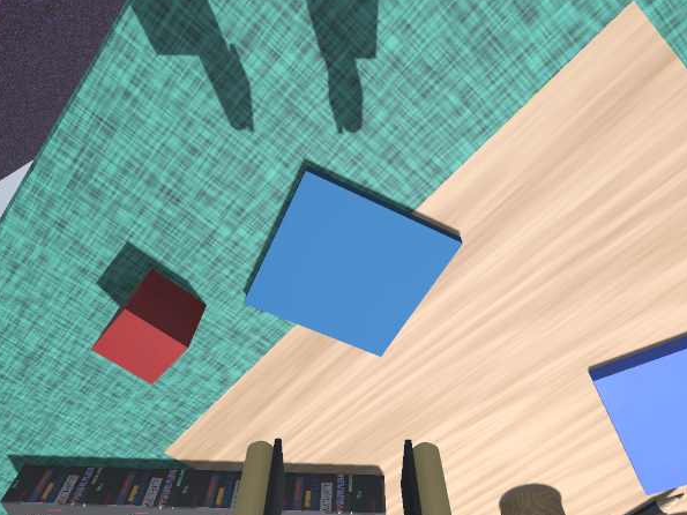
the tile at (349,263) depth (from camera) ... 213 mm
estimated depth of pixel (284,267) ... 214 mm
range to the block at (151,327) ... 203 mm
